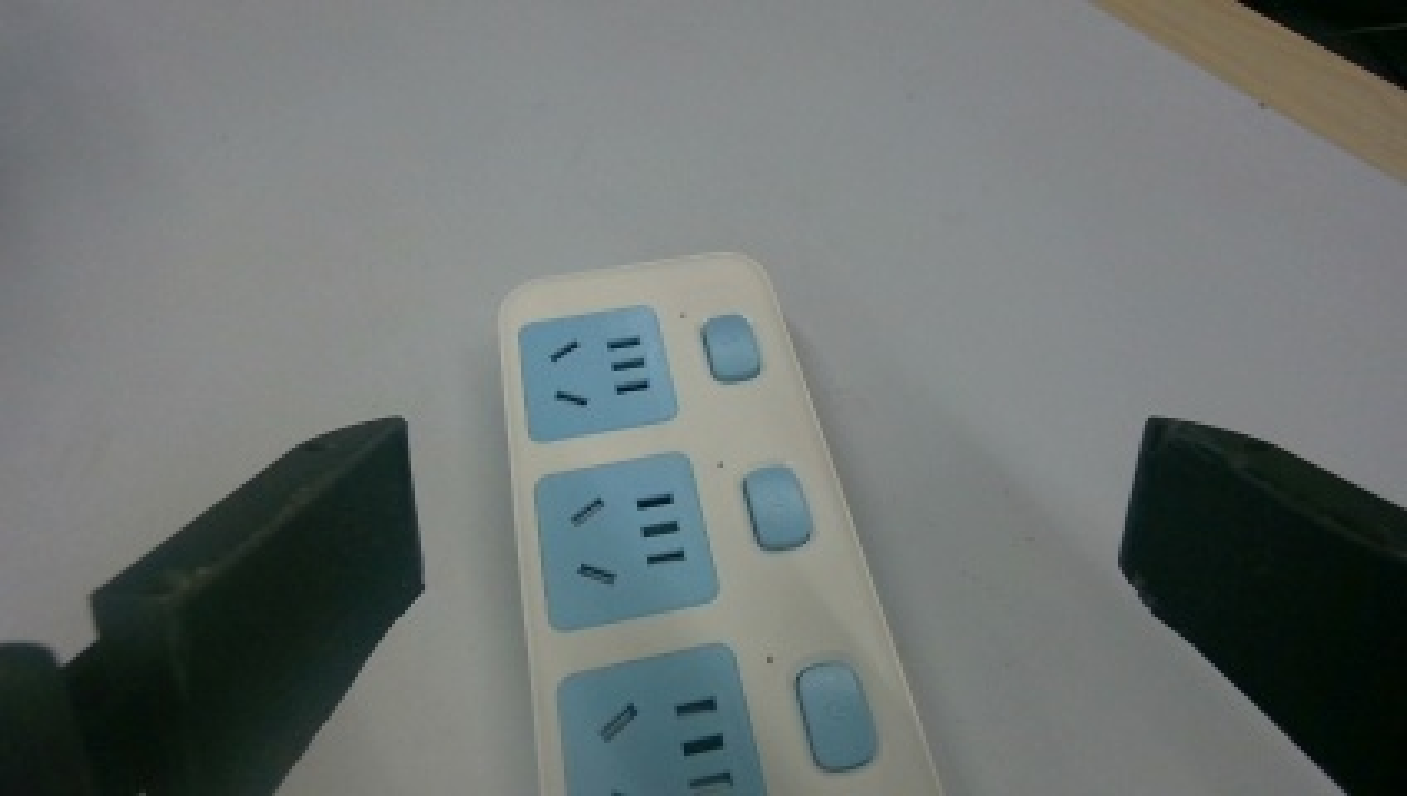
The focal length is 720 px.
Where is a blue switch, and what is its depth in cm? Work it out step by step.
Position in the image: (774, 505)
Opposite edges: (767, 470), (789, 550)
Span in pixels = sqrt((789 - 767)^2 + (550 - 470)^2) = 83 px
Actual span ≈ 1.8 cm
Depth = focal length * actual span / span in pixels = 720 * 1.8 / 83 = 15.6 cm
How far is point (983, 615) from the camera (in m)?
0.170
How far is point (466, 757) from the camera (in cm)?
15.2
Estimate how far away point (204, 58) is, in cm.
27.6
